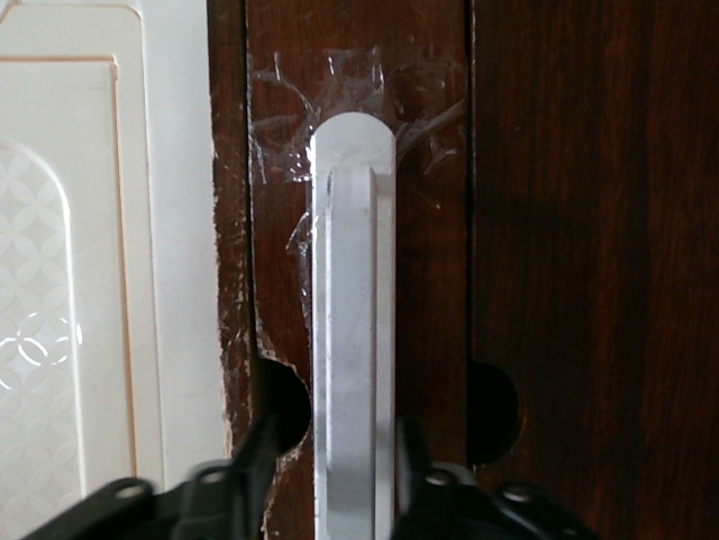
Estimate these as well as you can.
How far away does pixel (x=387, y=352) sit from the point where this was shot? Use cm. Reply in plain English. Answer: It's about 15.2 centimeters away.
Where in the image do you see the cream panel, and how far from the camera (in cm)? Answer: (x=67, y=280), 17.8 centimeters
